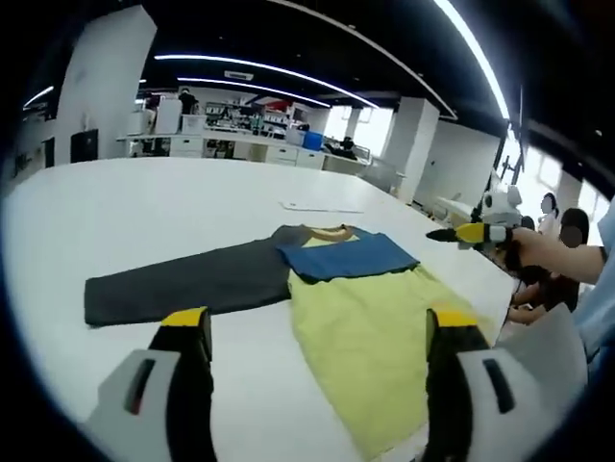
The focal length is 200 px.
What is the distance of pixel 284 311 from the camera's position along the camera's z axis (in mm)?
244

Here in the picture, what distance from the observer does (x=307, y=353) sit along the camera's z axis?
0.632 feet

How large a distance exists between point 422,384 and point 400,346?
0.066 m

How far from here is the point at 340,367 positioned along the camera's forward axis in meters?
0.183

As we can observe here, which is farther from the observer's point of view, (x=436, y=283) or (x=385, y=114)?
(x=385, y=114)

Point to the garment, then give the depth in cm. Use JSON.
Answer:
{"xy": [317, 289], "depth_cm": 29.3}

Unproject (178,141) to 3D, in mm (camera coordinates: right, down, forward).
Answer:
(-1475, -892, 1650)

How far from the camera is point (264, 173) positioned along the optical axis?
84.6 cm

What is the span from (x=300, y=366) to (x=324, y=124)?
7086mm

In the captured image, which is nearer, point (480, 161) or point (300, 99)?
point (480, 161)

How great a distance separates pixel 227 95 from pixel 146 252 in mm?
6870

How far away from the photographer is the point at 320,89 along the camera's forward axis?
549.8cm

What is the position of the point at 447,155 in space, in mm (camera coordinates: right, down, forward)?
(3306, -1760, 4146)

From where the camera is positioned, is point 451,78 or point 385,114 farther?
point 385,114

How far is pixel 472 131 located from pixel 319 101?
4876mm

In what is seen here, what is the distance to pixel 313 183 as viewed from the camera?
880 mm

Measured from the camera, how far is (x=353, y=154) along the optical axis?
3.053 metres

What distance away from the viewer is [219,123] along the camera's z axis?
4.636 m
